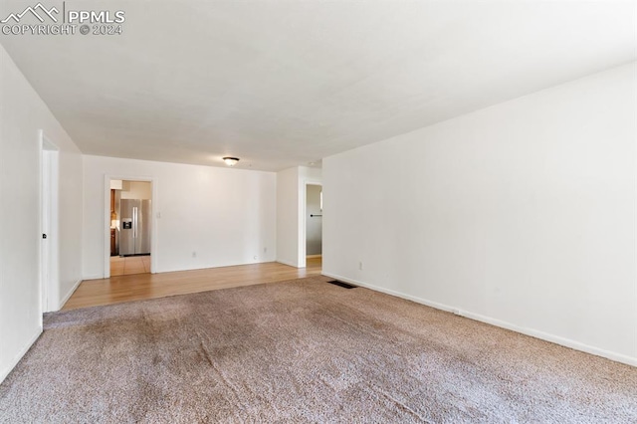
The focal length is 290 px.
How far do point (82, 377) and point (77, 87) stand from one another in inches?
93.7

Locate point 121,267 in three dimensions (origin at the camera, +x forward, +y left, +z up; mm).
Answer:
(6605, 4555, -1280)

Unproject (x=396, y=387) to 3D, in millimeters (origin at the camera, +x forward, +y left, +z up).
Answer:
(1910, -524, -1177)

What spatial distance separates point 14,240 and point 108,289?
2.82 m

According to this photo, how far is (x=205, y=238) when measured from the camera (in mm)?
6496

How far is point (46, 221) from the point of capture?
3.34 m

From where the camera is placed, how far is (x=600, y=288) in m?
2.36

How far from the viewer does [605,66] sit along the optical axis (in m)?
2.27

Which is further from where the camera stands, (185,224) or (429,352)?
(185,224)

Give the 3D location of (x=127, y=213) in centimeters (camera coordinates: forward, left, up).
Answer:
(866, 579, -5)

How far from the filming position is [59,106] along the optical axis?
298 cm

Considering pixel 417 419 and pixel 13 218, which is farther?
pixel 13 218

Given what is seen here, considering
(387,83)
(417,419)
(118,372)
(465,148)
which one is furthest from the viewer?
(465,148)

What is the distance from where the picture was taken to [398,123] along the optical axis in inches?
142

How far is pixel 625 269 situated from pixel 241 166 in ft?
20.4

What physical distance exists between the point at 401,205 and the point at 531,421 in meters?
2.78

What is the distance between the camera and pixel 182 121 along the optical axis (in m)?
3.46

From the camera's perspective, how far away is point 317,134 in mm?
4043

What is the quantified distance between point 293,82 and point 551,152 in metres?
2.45

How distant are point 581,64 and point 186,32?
2.92m

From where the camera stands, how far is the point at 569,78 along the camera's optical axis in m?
2.46

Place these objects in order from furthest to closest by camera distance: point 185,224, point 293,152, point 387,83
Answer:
point 185,224 > point 293,152 > point 387,83

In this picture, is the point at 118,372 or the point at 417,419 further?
the point at 118,372
